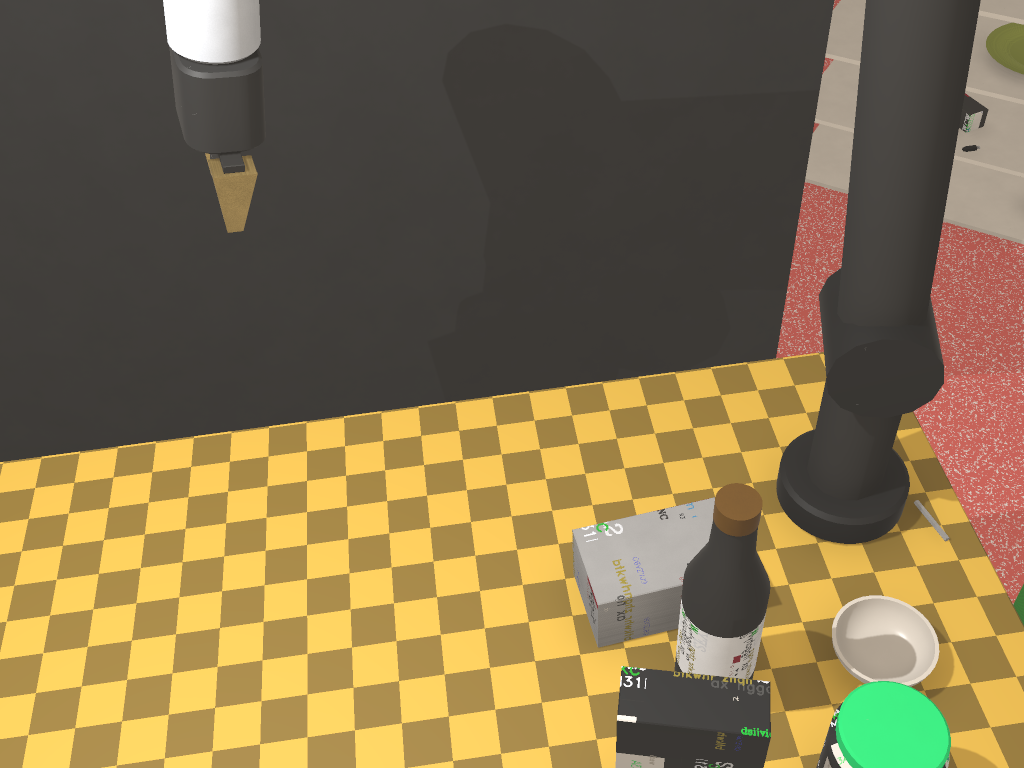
**Question:** what is distance of the bowl seen at (x=884, y=641) to the camera
Give it in cm. Just the number.
**Answer:** 89.0

**Question:** How far off is the box seen at (x=638, y=569) from whoever took this picture (cm)? Just the number.
**Answer:** 87.8

**Question:** Tell me the distance from the viewpoint to the bottle seen at (x=725, y=592). Give it in cm. Just the number.
**Answer:** 74.9

**Question:** Between the spot at (x=717, y=453) and the spot at (x=999, y=564), what's closest to the camera?
**Answer:** spot at (x=717, y=453)

**Question:** Is the spot at (x=948, y=539) in excess of 40 centimeters from the lens? Write 1 for yes and 0 for no.
**Answer:** 1

